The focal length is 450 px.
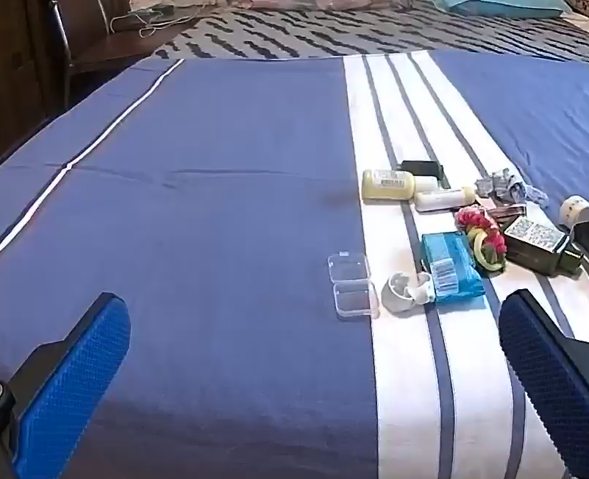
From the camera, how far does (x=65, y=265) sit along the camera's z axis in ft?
1.368

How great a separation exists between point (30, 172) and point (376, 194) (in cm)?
47.4

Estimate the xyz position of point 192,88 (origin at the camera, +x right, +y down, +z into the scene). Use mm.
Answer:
(-201, -287, 828)

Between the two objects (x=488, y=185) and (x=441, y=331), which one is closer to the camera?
(x=441, y=331)

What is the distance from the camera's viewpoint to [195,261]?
1.383 feet

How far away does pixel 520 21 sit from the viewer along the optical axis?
140.0 cm

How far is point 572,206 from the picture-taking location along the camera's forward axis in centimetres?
39.4

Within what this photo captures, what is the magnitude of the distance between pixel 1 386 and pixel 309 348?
0.280 metres

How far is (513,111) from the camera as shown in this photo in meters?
0.666

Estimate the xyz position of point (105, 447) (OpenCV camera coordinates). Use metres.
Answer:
(-0.152, 0.174, 0.319)

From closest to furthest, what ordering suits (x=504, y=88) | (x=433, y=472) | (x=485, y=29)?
(x=433, y=472) < (x=504, y=88) < (x=485, y=29)

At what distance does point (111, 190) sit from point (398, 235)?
34.6 centimetres

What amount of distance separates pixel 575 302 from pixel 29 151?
0.735m

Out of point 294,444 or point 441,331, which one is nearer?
point 294,444

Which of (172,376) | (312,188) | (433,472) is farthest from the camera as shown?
(312,188)

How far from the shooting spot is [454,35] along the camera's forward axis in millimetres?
1156

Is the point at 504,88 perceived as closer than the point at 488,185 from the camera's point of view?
No

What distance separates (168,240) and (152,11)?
5.987ft

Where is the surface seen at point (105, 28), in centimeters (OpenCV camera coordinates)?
(-83.8, -88.2, 169.0)

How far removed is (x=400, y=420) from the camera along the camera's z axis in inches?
11.44

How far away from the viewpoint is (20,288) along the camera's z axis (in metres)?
0.388

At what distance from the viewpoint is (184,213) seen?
0.486 m

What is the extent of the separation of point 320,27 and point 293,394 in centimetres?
126.0
